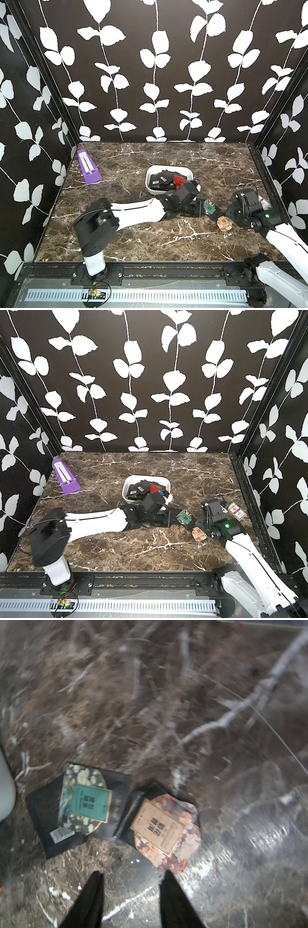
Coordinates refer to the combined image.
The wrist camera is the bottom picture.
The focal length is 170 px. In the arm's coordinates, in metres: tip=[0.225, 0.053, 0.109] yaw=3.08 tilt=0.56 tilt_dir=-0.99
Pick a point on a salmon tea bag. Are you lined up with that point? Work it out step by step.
Salmon tea bag: pixel (163, 831)
Where the gripper would land: (161, 826)
Gap right in the image: about 0.001 m
Gap up in the image: about -0.005 m
Image right, in the arm's axes = (cos(yaw), sin(yaw)) = (cos(3.08), sin(3.08)) = (-0.998, 0.062)
Image up, in the arm's axes = (-sin(yaw), cos(yaw)) = (-0.062, -0.998)
Move = gap right * image right + gap up * image up = 0.001 * (-0.998, 0.062) + (-0.005) * (-0.062, -0.998) = (-0.001, 0.005) m
Goal = tip + move = (0.225, 0.053) + (-0.001, 0.005) = (0.224, 0.058) m
Length of the move = sqrt((-0.001)^2 + 0.005^2) = 0.005 m
Lined up (within 0.02 m)? 0.005 < 0.02, so yes
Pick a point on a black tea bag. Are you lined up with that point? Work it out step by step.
Black tea bag: pixel (45, 812)
Where the gripper would land: (161, 826)
Gap right in the image: about -0.159 m
Gap up in the image: about 0.001 m
Image right, in the arm's axes = (cos(yaw), sin(yaw)) = (cos(3.08), sin(3.08)) = (-0.998, 0.062)
Image up, in the arm's axes = (-sin(yaw), cos(yaw)) = (-0.062, -0.998)
Move = gap right * image right + gap up * image up = -0.159 * (-0.998, 0.062) + 0.001 * (-0.062, -0.998) = (0.159, -0.011) m
Goal = tip + move = (0.225, 0.053) + (0.159, -0.011) = (0.384, 0.042) m
Length of the move = sqrt(0.159^2 + (-0.011)^2) = 0.159 m
Lined up (within 0.02 m)? 0.159 >= 0.02, so no
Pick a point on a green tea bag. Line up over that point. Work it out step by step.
Green tea bag: pixel (89, 804)
Where the gripper would land: (161, 826)
Gap right in the image: about -0.088 m
Gap up in the image: about 0.017 m
Image right, in the arm's axes = (cos(yaw), sin(yaw)) = (cos(3.08), sin(3.08)) = (-0.998, 0.062)
Image up, in the arm's axes = (-sin(yaw), cos(yaw)) = (-0.062, -0.998)
Move = gap right * image right + gap up * image up = -0.088 * (-0.998, 0.062) + 0.017 * (-0.062, -0.998) = (0.087, -0.022) m
Goal = tip + move = (0.225, 0.053) + (0.087, -0.022) = (0.312, 0.031) m
Length of the move = sqrt(0.087^2 + (-0.022)^2) = 0.090 m
Lined up already (within 0.02 m)? 0.090 >= 0.02, so no
